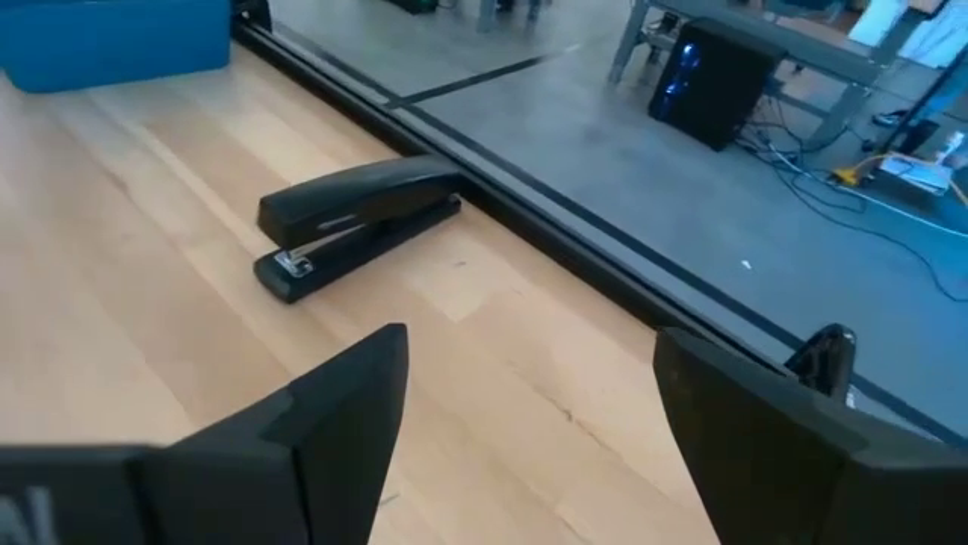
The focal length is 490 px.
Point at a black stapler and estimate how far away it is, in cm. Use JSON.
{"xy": [344, 217], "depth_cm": 29.4}
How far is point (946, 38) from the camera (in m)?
2.383
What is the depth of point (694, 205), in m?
2.136
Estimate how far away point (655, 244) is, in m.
1.869
